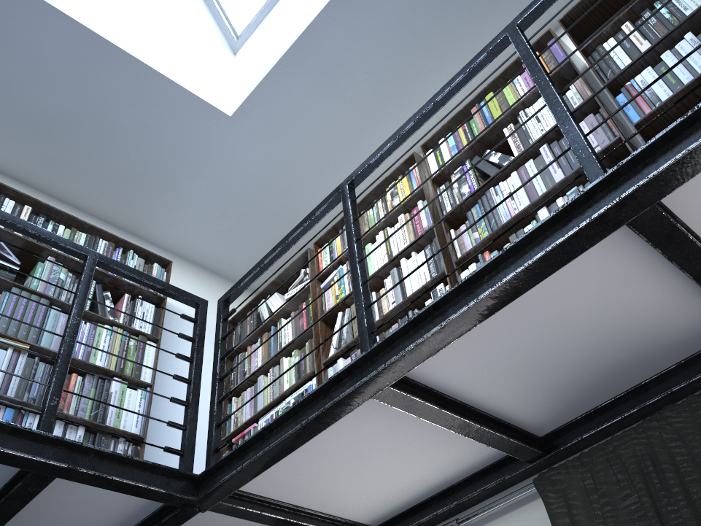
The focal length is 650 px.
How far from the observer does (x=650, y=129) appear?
2374 millimetres

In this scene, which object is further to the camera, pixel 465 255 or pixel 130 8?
pixel 130 8

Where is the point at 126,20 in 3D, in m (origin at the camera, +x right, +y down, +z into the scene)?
(-1.21, -1.31, 3.45)

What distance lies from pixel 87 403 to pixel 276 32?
220 cm

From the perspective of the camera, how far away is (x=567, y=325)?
74.6 inches

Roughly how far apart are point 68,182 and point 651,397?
10.8 ft

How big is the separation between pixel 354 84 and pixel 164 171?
1253 mm

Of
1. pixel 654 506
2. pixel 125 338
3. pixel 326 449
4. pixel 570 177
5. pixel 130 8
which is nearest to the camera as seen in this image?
pixel 654 506

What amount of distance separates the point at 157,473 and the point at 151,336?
1247 mm

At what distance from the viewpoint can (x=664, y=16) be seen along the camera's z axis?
2.51 m

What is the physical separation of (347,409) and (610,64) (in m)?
1.77

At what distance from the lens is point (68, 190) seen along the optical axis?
12.8ft

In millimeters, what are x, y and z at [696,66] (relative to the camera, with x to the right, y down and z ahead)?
(1245, -705, 2286)

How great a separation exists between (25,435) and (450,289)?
140 centimetres

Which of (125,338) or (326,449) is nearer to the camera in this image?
(326,449)

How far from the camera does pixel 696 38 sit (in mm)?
2324

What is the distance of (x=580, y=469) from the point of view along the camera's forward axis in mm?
2188

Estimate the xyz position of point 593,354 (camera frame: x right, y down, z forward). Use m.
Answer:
(0.75, 0.28, 2.01)

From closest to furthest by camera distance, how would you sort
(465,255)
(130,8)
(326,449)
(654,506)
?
(654,506) < (326,449) < (465,255) < (130,8)

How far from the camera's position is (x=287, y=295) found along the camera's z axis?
3848 millimetres

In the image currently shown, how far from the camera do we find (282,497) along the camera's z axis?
254 cm

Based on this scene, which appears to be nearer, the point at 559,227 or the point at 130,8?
the point at 559,227

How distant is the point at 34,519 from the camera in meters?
2.47
